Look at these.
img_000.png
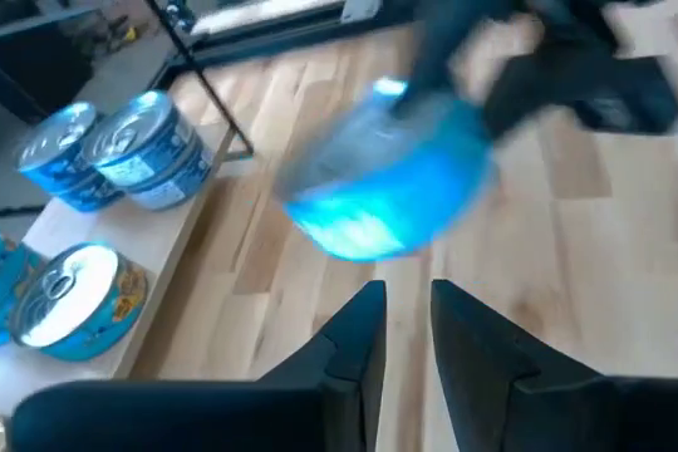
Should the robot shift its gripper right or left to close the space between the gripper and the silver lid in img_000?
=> left
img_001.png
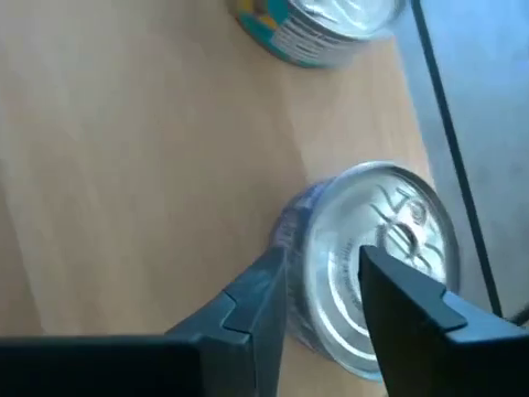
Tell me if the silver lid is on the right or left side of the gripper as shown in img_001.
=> right
